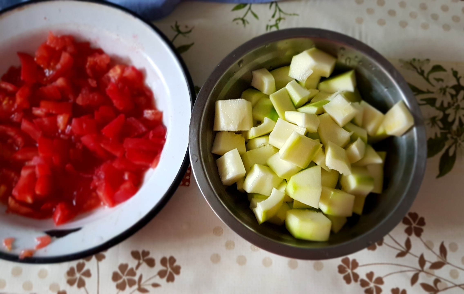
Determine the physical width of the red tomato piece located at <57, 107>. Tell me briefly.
Roughly 0.031 metres.
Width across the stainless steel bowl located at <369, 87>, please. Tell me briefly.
0.194 metres wide.
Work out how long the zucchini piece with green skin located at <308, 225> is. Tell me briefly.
0.035 metres end to end.
